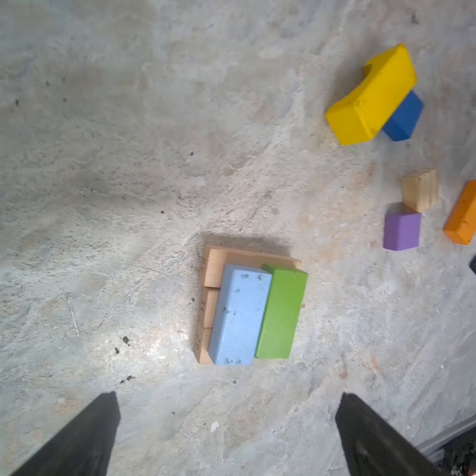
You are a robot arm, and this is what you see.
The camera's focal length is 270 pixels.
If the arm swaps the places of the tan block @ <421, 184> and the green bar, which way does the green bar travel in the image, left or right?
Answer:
Right.
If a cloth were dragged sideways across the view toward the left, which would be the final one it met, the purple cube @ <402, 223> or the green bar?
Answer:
The green bar.
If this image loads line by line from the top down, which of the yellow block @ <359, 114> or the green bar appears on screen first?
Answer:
The yellow block.
